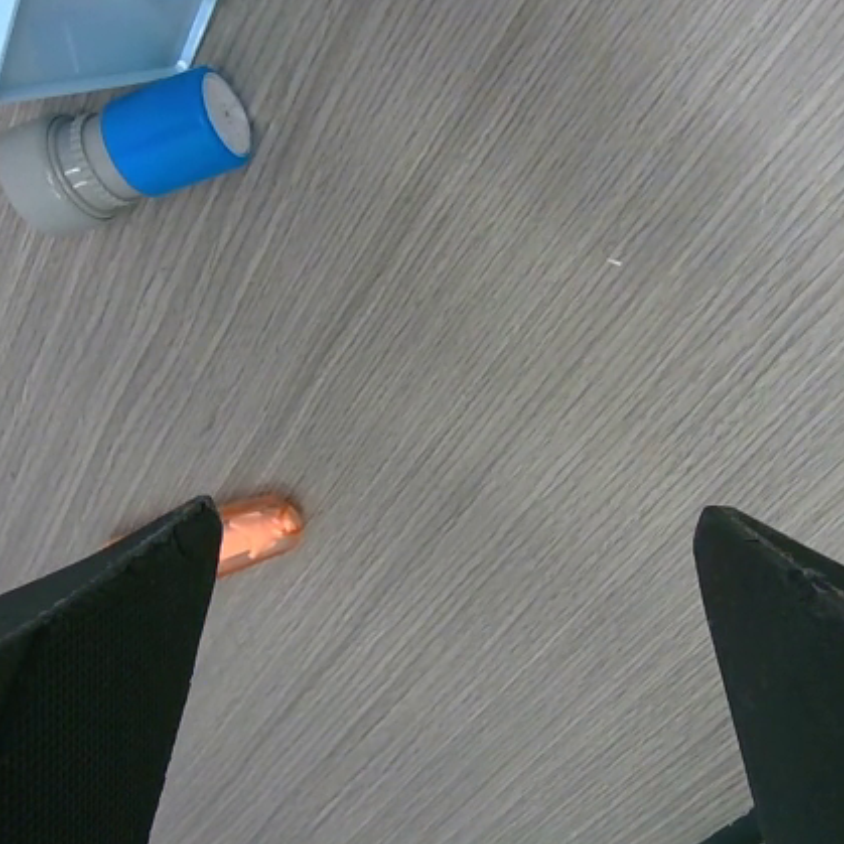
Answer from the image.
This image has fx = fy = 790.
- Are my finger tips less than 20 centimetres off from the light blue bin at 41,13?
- yes
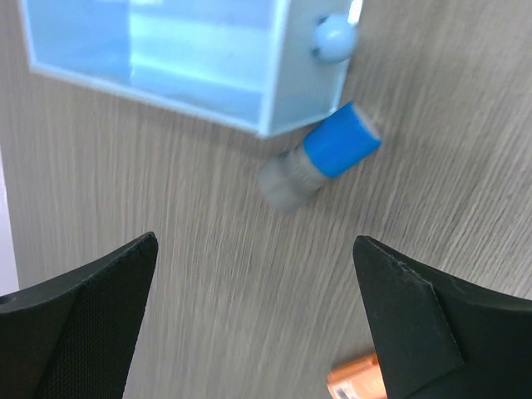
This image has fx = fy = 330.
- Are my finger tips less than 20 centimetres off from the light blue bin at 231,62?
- yes
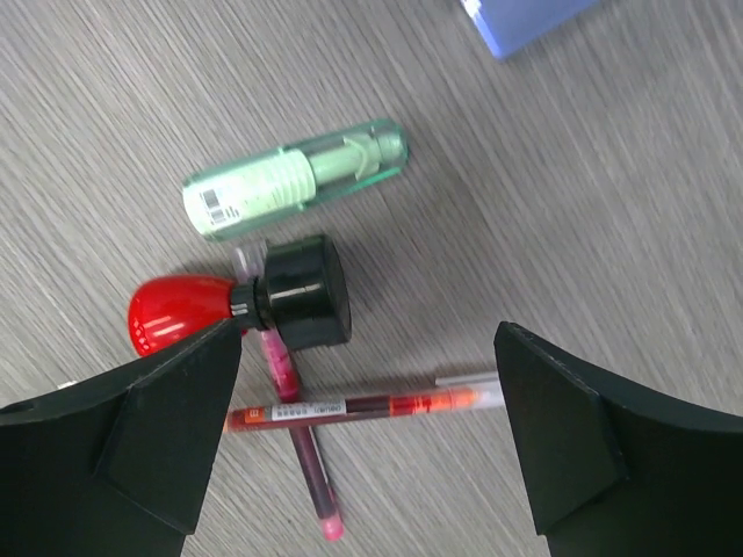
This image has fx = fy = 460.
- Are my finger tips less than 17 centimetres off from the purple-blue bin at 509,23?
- yes
